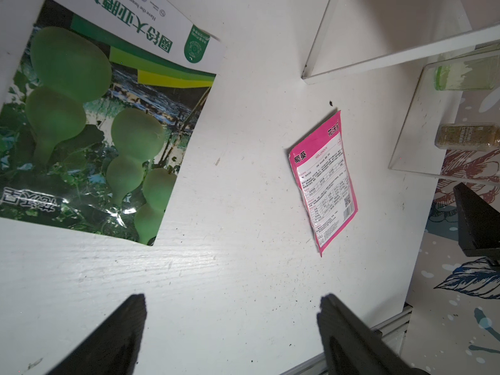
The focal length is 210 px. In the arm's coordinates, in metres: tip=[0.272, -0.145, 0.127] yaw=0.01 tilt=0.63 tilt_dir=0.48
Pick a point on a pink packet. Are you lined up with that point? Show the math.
Pink packet: pixel (318, 164)
Spot straight below the gripper: (163, 222)
Gap right in the picture: about 0.209 m
Gap up in the picture: about 0.035 m
Picture right, in the arm's axes = (cos(yaw), sin(yaw)) = (cos(0.01), sin(0.01)) = (1.000, 0.010)
Picture up, in the arm's axes = (-sin(yaw), cos(yaw)) = (-0.010, 1.000)
Move = gap right * picture right + gap up * picture up = 0.209 * (1.000, 0.010) + 0.035 * (-0.010, 1.000) = (0.209, 0.037) m
Target = tip + move = (0.272, -0.145) + (0.209, 0.037) = (0.481, -0.108) m
Length of the move = sqrt(0.209^2 + 0.037^2) = 0.212 m
Lined up (within 0.02 m)? 0.212 >= 0.02, so no
